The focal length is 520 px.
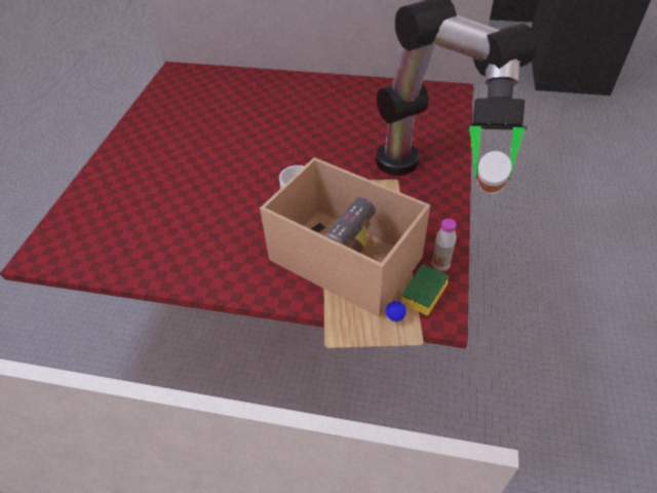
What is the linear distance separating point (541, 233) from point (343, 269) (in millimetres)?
1473

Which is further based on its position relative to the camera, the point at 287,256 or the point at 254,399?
the point at 254,399

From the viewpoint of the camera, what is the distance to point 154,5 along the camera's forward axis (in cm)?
172.1

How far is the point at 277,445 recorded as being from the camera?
68.6cm

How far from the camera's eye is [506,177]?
983mm

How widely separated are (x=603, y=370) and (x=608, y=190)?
0.977 m

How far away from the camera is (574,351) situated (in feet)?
6.075

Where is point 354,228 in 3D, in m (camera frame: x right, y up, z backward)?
(0.055, 0.038, -1.083)

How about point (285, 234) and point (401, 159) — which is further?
point (401, 159)

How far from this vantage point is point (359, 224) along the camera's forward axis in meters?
1.093

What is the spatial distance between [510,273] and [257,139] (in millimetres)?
1181

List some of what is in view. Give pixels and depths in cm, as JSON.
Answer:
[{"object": "ball", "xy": [395, 311], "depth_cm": 106.9}, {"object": "sponge", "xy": [424, 289], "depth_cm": 111.2}, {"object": "can", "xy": [351, 221], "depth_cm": 108.3}, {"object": "bottle", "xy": [493, 172], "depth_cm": 99.0}]

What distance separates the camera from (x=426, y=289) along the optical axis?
1.112 metres

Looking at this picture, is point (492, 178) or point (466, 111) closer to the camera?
point (492, 178)

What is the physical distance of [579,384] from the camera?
1768mm

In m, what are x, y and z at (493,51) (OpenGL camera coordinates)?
(0.343, 0.405, -1.076)

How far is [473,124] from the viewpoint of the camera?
1.113m

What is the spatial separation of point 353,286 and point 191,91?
1.019 m
